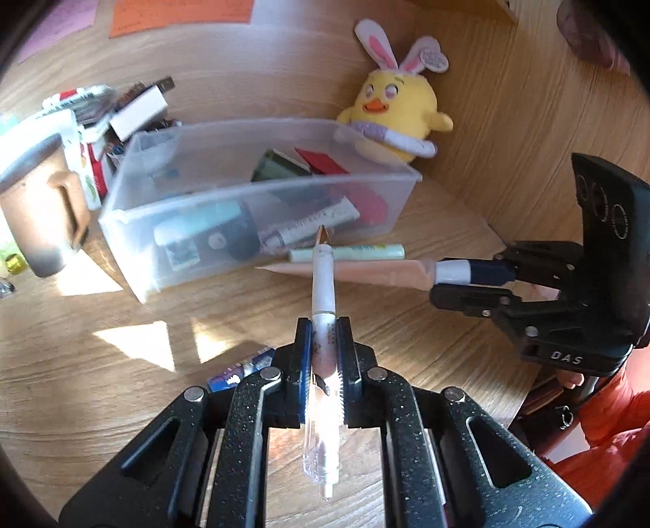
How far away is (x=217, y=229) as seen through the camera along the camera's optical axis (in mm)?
150

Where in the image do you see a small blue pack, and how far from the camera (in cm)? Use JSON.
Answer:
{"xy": [239, 366], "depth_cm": 13.2}

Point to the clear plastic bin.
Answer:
(135,227)

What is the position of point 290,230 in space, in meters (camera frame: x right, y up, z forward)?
(-0.027, 0.025, 0.189)

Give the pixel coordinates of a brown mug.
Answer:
(40, 210)

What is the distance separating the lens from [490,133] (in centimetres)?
29.8

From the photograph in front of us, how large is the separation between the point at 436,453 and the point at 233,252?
171 mm

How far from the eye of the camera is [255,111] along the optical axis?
33.9 cm

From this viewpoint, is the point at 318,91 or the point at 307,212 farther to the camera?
the point at 318,91

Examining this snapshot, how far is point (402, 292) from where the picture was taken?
0.210m

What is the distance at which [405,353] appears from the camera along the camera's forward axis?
0.169 m

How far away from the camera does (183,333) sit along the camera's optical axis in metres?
0.144

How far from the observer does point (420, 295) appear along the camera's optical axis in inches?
8.32

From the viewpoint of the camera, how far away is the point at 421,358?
0.167m

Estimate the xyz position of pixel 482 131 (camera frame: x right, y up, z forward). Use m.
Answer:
(0.257, 0.216, 0.308)

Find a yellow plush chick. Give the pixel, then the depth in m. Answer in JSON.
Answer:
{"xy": [395, 114], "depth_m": 0.316}

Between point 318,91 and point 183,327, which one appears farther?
point 318,91

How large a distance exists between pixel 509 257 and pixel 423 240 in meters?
0.129

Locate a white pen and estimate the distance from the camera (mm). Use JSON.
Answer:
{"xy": [323, 275], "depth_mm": 130}

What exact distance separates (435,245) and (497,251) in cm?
12.5

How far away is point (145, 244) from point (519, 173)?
45.3 centimetres

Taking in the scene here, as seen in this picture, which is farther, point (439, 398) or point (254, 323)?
point (254, 323)
